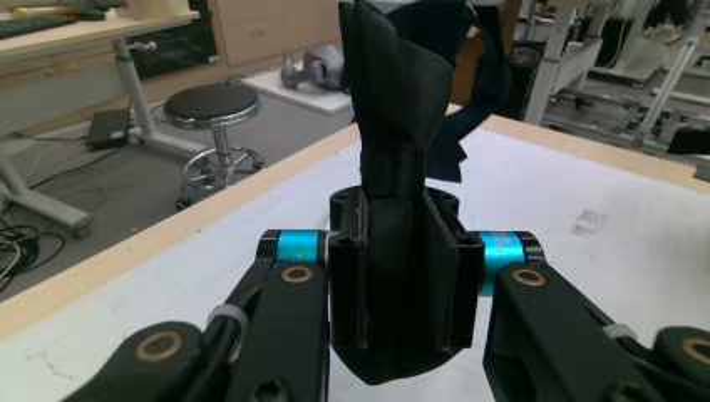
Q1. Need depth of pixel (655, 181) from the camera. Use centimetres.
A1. 43.0 cm or so.

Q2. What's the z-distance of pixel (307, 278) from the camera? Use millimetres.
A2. Looks like 64 mm.

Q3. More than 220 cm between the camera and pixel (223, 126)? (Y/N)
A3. N

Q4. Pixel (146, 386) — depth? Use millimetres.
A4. 45 mm or so.

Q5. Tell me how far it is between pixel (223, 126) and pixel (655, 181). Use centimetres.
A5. Estimated: 110.3 cm.

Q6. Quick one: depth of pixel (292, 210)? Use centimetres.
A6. Approximately 38.1 cm.

